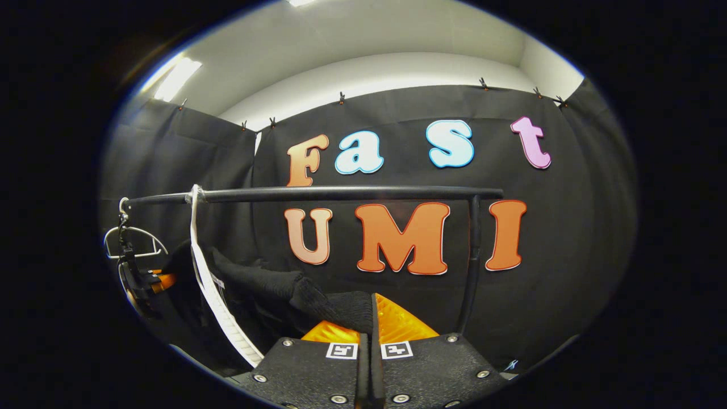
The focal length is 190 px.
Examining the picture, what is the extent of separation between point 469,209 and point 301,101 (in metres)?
1.440

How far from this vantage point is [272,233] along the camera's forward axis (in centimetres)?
98.5

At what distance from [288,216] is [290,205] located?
7.2 centimetres

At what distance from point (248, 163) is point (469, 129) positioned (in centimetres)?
142.8

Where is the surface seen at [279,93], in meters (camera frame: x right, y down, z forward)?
(-0.852, -1.282, 1.277)

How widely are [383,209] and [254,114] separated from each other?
1715 mm

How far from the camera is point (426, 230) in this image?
0.660m

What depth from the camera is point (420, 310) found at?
0.632 meters

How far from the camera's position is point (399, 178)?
0.744 meters

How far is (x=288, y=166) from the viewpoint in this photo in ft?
3.310

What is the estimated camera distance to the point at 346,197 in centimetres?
21.3

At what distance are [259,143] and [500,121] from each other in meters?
1.625

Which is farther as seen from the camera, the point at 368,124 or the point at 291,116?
the point at 291,116

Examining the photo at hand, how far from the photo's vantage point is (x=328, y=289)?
0.791 metres

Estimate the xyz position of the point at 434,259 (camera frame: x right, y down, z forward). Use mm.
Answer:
(263, 221, 637)

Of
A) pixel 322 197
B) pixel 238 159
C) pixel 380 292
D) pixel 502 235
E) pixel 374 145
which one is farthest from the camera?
pixel 238 159

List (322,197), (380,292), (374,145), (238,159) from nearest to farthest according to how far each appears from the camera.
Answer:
1. (322,197)
2. (380,292)
3. (374,145)
4. (238,159)

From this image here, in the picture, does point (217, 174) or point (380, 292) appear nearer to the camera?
point (380, 292)

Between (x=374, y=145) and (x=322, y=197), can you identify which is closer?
(x=322, y=197)

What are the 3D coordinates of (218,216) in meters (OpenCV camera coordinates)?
(-0.926, 0.058, 0.857)

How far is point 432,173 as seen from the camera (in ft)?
2.277

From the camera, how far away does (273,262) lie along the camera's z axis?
0.967 meters

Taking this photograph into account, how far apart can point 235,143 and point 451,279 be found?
5.321 ft
